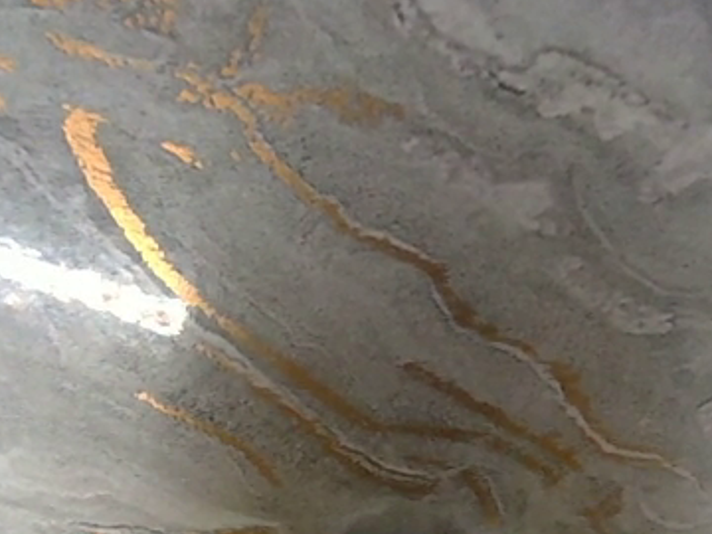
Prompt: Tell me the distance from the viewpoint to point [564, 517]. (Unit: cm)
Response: 8.4 cm

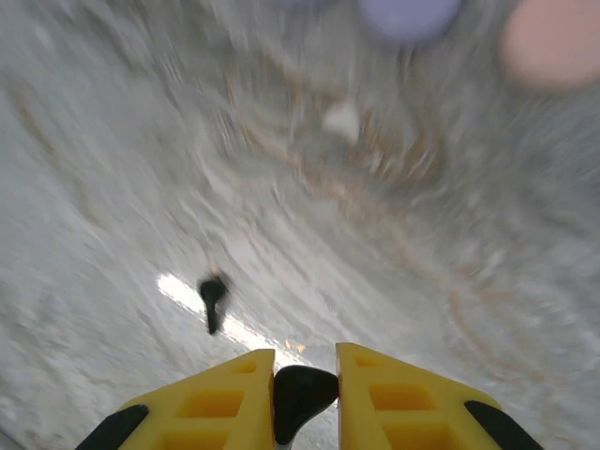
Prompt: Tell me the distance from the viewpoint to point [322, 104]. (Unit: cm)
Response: 19.7 cm

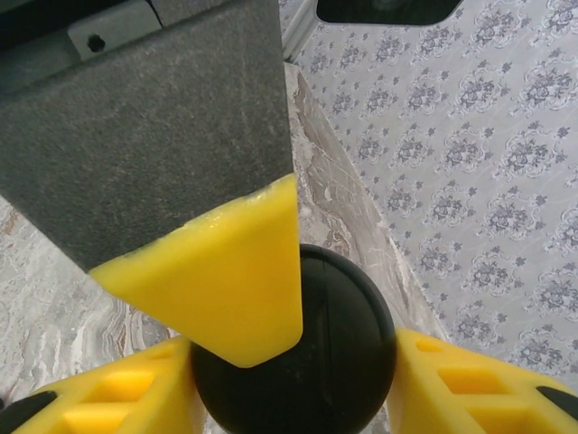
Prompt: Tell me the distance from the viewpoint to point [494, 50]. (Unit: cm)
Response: 49.0 cm

